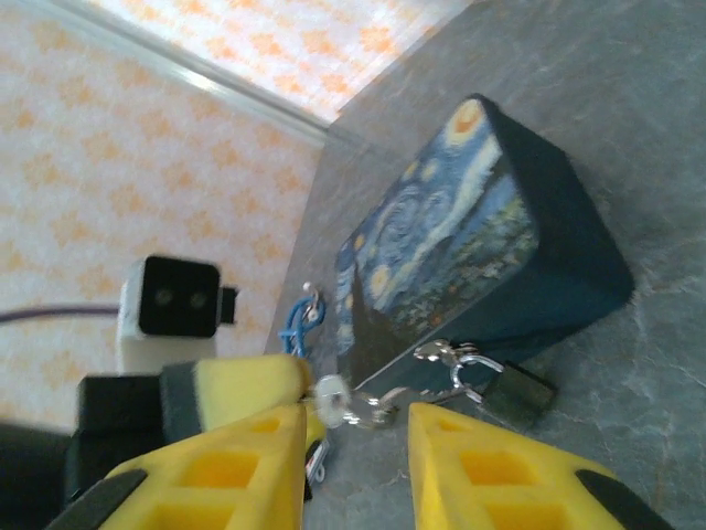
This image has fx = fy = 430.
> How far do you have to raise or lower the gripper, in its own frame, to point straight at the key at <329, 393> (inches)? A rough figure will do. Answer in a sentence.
The TCP, moving up or down in the gripper frame to center on the key at <329, 393>, needs to go 1 in down.
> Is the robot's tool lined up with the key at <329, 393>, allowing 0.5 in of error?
no
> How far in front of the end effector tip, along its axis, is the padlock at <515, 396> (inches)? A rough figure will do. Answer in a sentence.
For the fingertips to be even with the padlock at <515, 396>, the arm must advance 4 in.
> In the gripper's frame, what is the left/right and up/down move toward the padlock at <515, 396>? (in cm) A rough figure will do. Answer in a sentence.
The alignment correction needed for the padlock at <515, 396> in the gripper's frame is 8 cm right and 9 cm down.
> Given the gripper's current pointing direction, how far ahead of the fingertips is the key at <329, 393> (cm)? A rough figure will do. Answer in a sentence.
Along the gripper's pointing direction, the key at <329, 393> lies ahead of the fingertips by 4 cm.
